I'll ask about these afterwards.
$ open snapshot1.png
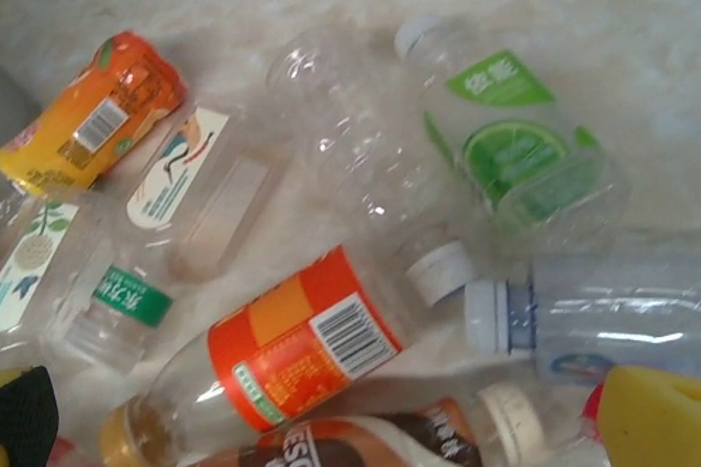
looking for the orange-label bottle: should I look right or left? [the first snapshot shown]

left

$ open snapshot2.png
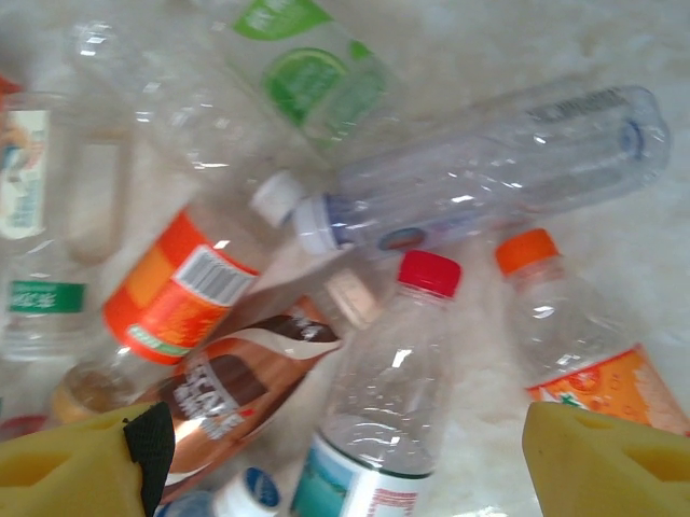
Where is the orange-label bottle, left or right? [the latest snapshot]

left

